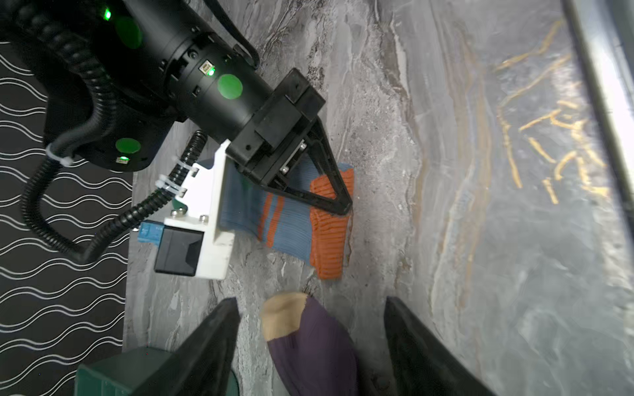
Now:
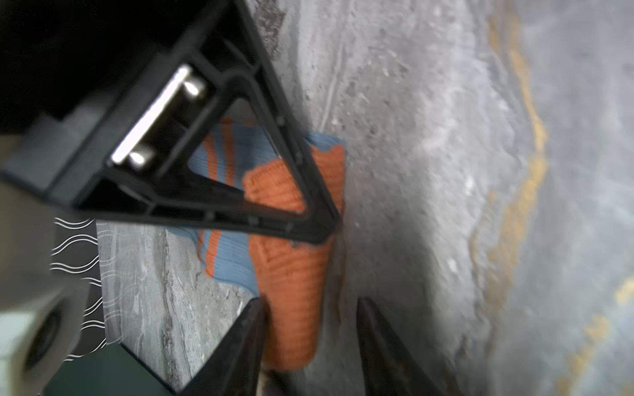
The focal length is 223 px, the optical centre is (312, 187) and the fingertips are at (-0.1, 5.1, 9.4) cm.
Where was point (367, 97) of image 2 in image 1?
[361, 139]
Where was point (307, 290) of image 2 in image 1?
[338, 238]
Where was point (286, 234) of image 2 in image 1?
[328, 208]
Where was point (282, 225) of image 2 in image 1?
[326, 204]
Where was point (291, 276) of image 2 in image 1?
[330, 230]
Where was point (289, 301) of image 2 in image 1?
[328, 244]
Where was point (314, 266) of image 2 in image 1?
[341, 226]
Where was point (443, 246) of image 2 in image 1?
[396, 199]
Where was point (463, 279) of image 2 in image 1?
[404, 211]
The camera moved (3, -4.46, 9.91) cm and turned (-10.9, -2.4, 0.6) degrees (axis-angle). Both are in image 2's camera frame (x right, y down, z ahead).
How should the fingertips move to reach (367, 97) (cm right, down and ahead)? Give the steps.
Same point in image 1: (361, 139)
Lens distortion: small
Without the rotation = (361, 139) rotated by (10.9, 2.4, -0.6) degrees = (374, 91)
Parallax in x = 374 - 367 = 7 px, too small to triangulate
Depth by eye: about 9.1 cm
Right of the camera: about 2.3 cm
Down from the camera: about -3.4 cm
Offset = (right, down, depth) - fingertips = (2.3, -3.4, 9.1) - (-0.1, 5.1, 9.4) = (2.4, -8.5, -0.3) cm
Would the fingertips close on that exact spot? no
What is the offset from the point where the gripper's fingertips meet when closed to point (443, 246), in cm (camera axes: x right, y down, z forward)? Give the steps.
Same point in image 1: (396, 199)
Lens distortion: small
Without the rotation = (396, 199) rotated by (10.9, 2.4, -0.6) degrees = (408, 155)
Parallax in y = 155 - 246 = -91 px
Pixels from centre = 155 - 187 = -32 px
Depth = (focal length * move down - pixels from centre * move ahead) / parallax = (223 * (-4.46) - (-32) * 9.91) / (-91) = (-994.58 - (-317.12)) / (-91) = -677.46 / (-91) = 7.4 cm
Right of the camera = (x - centre x) * depth / focal length = (443 - 312) * 7.4 / 223 = 4.3 cm
Down from the camera = (y - centre y) * depth / focal length = (246 - 187) * 7.4 / 223 = 2.0 cm
Offset = (right, down, depth) - fingertips = (4.3, 2.0, 7.4) - (-0.1, 5.1, 9.4) = (4.4, -3.1, -2.0) cm
Would the fingertips close on that exact spot? no
